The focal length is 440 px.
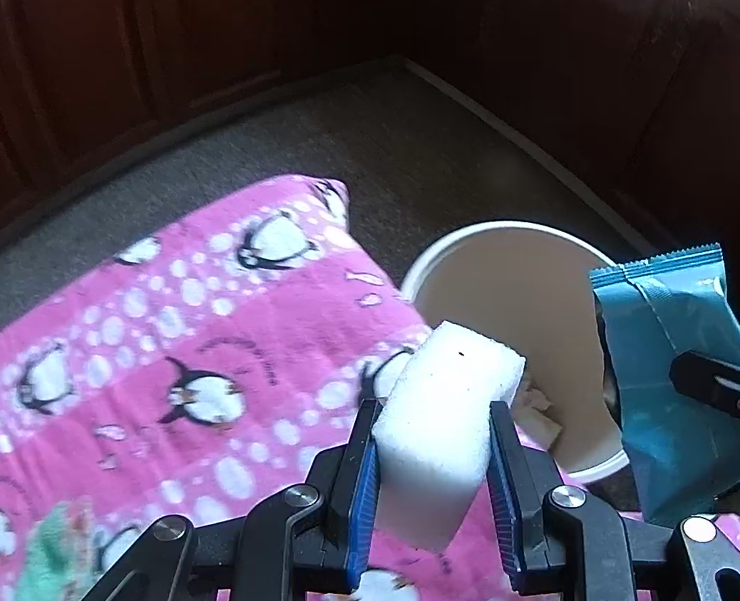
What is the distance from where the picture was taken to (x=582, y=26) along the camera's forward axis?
2.611 feet

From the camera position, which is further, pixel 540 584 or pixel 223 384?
pixel 223 384

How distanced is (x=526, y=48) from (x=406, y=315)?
104.2cm

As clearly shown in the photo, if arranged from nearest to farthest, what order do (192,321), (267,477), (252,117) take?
1. (267,477)
2. (192,321)
3. (252,117)

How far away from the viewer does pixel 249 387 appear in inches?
9.56

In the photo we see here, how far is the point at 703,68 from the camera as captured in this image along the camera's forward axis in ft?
1.974

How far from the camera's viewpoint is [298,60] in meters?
1.192

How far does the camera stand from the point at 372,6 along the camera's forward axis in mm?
1161

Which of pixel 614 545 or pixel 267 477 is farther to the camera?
pixel 267 477

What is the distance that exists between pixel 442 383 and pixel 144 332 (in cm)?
22.0

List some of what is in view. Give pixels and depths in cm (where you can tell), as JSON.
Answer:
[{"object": "green scrap", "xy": [46, 565]}, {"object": "white bin", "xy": [480, 243], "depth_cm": 42.9}, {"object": "packet", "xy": [646, 356], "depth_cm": 15.2}, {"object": "pink penguin-print cloth", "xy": [155, 357], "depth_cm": 25.0}, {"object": "white foam block", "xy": [445, 407], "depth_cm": 10.9}]

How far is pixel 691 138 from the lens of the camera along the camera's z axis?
2.342 feet

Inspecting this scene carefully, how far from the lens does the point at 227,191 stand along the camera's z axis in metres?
1.078

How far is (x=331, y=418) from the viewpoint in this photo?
23.4 cm

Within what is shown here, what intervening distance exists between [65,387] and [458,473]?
0.863 feet

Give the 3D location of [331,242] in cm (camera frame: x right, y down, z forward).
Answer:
(-2.7, -4.0, 30.3)

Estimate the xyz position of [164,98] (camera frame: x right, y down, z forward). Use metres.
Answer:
(-0.575, -0.541, 1.012)

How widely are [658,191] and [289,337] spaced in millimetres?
983
